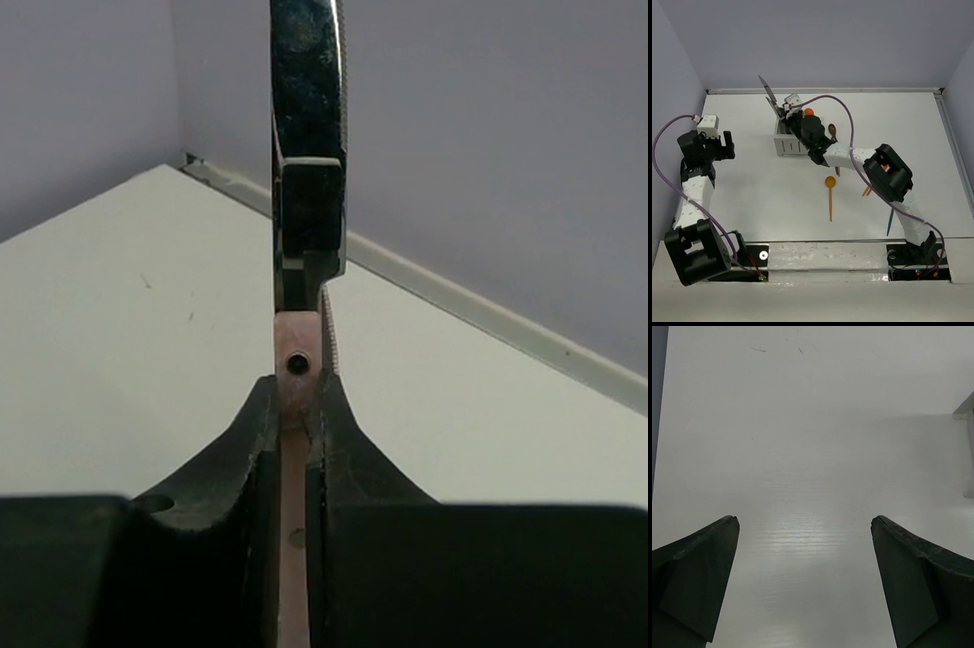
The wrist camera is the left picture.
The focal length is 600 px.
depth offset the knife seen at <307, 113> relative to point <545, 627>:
9.1 centimeters.
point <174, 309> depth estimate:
45.1 centimeters.
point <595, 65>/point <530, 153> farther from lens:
Point <530, 153>.
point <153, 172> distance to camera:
59.0 centimeters.
